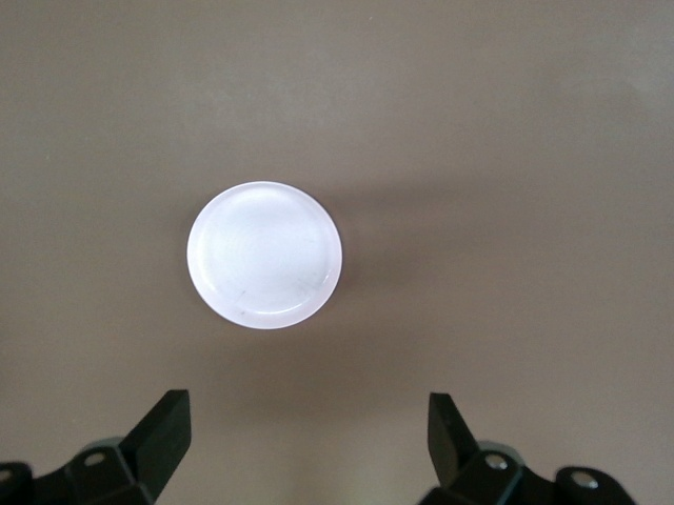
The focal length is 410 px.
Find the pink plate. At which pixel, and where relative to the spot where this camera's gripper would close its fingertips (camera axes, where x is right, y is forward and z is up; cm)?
[263,254], offset (-8.3, 34.4, 6.0)

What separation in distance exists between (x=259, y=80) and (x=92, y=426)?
0.503m

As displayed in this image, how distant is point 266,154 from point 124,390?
366 millimetres

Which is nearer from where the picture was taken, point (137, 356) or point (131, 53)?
point (131, 53)

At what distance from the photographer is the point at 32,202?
0.473 meters

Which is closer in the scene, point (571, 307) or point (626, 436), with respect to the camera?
point (571, 307)

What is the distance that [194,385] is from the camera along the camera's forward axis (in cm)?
54.3

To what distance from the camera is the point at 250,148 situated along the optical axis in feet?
1.567

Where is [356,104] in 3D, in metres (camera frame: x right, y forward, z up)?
(0.020, 0.474, 0.174)

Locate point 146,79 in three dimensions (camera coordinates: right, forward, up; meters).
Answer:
(-0.215, 0.451, 0.195)

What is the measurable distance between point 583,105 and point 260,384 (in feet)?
1.780

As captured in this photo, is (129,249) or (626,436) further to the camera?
(626,436)

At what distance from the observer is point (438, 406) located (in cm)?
13.4

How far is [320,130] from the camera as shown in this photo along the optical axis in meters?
0.479

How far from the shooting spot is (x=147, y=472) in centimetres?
11.7

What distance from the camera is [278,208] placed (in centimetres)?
49.4

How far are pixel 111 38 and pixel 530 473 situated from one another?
534 millimetres

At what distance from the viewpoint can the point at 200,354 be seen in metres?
0.534
